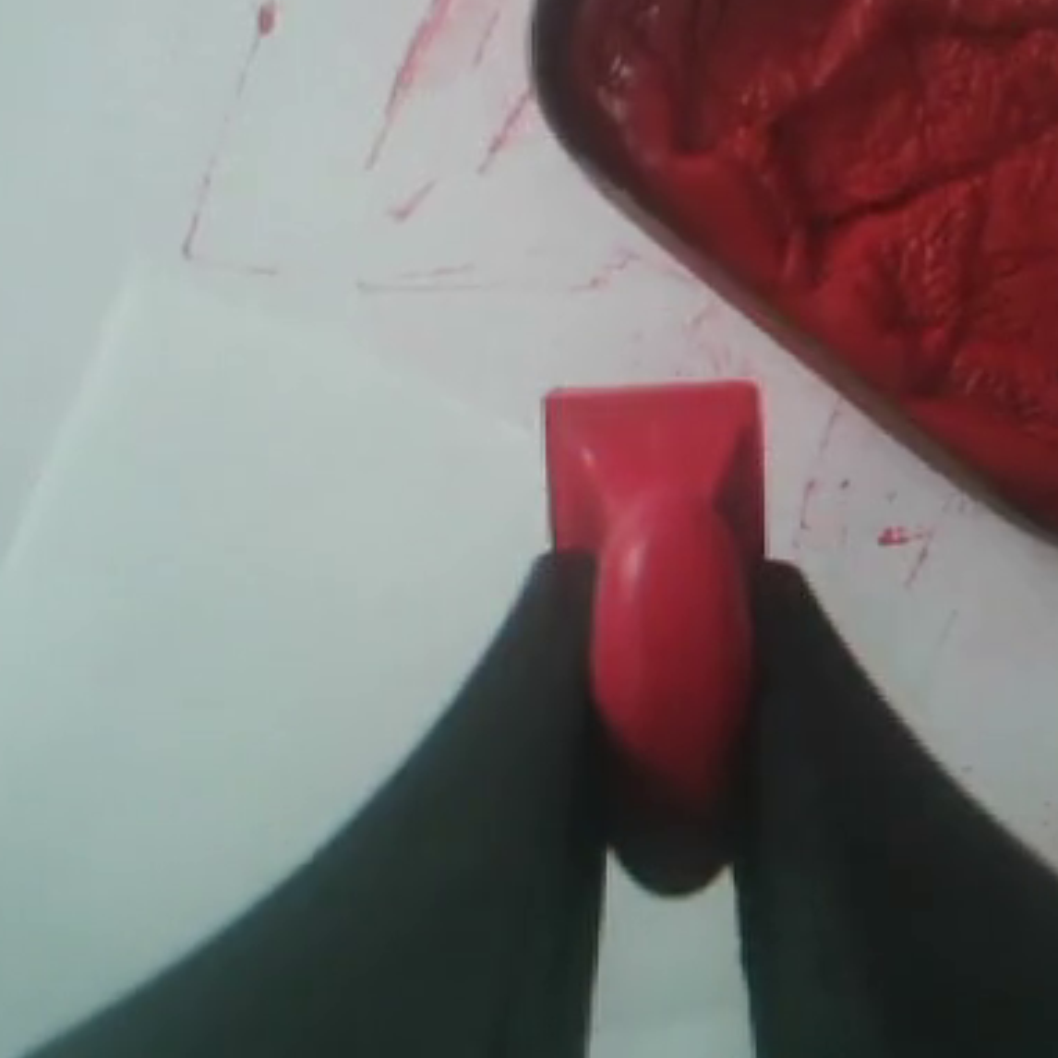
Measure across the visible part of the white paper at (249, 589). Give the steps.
Real size ≈ 10.4 cm
Endpoints: (79, 931), (367, 353)
Apparent size = √((367 - 79)² + (931 - 353)²) = 646 px
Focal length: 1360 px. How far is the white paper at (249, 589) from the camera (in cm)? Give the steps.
Depth = focal length · real size / apparent size = 1360 · 10.4 / 646 = 21.9 cm
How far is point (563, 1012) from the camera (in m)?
0.092
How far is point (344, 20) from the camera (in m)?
0.225
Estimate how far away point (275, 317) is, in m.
0.224
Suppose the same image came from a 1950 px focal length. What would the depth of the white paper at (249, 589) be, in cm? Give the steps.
Depth = focal length · real size / apparent size = 1950 · 10.4 / 646 = 31.4 cm
